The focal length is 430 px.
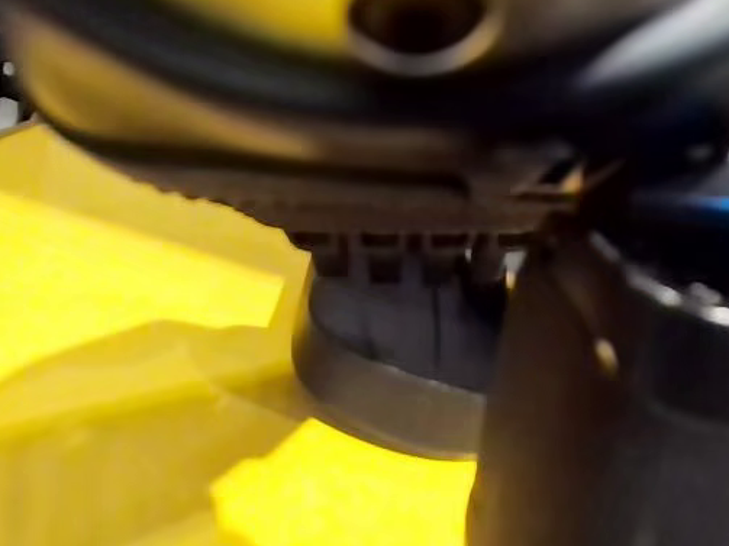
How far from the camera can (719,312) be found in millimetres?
38

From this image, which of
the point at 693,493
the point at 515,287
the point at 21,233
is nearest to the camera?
the point at 693,493

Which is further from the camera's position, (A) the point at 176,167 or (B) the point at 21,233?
(B) the point at 21,233

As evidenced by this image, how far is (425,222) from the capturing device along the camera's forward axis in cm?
7.4

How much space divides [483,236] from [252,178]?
0.081 metres

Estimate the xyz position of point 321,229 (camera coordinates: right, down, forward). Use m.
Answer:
(-0.008, -0.008, 0.083)

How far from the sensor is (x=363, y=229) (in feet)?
0.270

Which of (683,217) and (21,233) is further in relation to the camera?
(21,233)

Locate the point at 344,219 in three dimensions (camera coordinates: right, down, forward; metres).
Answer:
(-0.003, -0.009, 0.076)

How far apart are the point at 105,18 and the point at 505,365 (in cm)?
6.3

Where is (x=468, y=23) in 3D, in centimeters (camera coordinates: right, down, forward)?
(1.1, -2.5, 4.4)

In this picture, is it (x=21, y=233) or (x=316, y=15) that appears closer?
(x=316, y=15)

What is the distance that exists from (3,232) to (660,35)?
0.274 meters

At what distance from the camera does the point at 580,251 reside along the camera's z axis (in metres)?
0.055

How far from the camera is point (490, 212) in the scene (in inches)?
2.58

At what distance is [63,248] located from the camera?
0.234 meters

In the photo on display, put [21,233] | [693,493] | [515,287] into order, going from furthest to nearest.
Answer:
[21,233] → [515,287] → [693,493]

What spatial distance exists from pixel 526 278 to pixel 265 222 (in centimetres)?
4.5

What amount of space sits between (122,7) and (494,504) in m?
0.074

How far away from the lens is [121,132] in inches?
2.21

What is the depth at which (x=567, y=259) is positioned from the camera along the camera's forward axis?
57mm

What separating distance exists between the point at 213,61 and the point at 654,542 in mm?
69

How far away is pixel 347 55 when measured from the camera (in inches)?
1.82
